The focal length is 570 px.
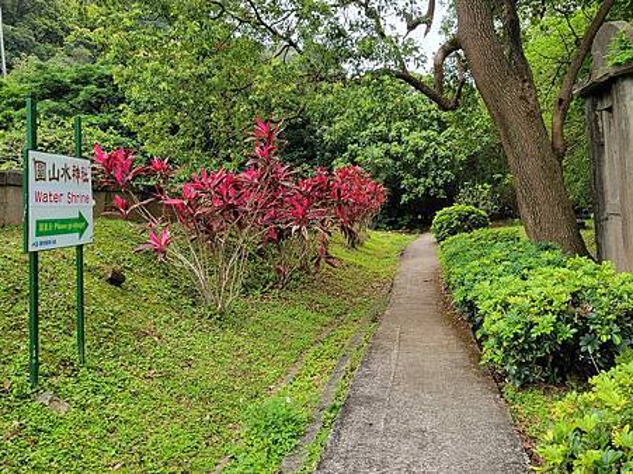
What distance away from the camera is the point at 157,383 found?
12.4 feet

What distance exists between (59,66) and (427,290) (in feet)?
42.5

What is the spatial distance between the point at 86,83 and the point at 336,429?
14708 millimetres

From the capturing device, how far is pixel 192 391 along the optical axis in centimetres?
381

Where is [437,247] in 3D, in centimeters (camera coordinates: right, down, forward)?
(348, 30, 1622)

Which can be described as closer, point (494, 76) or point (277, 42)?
point (494, 76)

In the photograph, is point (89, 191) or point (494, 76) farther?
point (494, 76)

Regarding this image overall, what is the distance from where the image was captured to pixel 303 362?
485 cm

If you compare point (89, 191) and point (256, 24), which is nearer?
point (89, 191)

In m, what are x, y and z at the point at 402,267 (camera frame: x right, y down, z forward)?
(1.86, 0.65, 12.24)

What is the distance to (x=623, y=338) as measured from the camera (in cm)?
351

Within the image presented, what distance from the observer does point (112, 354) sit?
13.2ft

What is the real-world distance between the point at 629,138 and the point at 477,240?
329 centimetres

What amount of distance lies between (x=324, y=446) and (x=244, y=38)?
19.9ft

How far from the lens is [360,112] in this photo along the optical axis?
27.8ft

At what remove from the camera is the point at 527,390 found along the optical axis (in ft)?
12.3

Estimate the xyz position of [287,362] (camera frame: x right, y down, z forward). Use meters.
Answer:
(-0.25, 1.06, 4.82)

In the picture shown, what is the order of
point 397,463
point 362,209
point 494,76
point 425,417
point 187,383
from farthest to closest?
point 362,209 > point 494,76 > point 187,383 > point 425,417 > point 397,463

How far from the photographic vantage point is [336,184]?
803cm

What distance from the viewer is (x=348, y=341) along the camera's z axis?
557cm

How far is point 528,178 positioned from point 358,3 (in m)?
3.63

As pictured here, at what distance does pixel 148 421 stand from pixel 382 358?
206 centimetres

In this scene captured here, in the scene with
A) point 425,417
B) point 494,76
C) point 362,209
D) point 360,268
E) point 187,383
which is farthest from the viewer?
point 362,209
